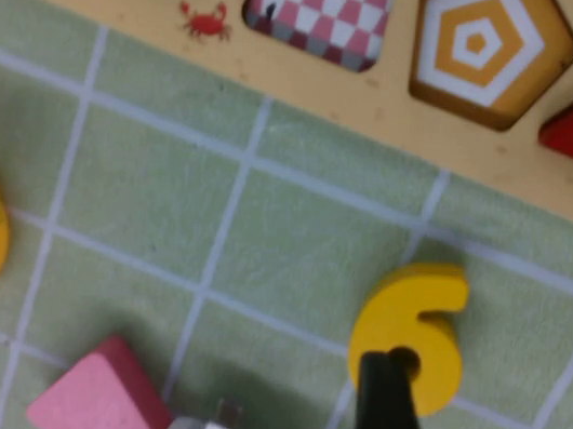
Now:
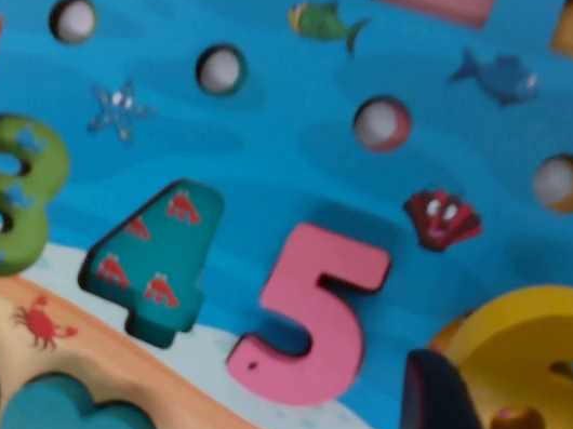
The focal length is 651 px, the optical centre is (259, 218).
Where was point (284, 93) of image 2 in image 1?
out of view
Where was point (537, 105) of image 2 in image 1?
out of view
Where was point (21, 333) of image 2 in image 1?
out of view
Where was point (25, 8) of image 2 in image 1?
out of view
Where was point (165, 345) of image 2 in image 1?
out of view
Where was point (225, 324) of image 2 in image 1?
out of view
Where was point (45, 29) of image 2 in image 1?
out of view
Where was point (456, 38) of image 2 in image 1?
out of view
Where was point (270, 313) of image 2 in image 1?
out of view
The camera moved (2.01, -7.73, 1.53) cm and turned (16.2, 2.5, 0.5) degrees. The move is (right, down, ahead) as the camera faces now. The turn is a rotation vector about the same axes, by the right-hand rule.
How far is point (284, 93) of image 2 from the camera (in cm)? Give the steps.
In image 1: out of view, so can't triangulate
Depth ~ 15.7 cm
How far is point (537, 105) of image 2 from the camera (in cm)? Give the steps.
In image 1: out of view, so can't triangulate
Depth ~ 14.8 cm
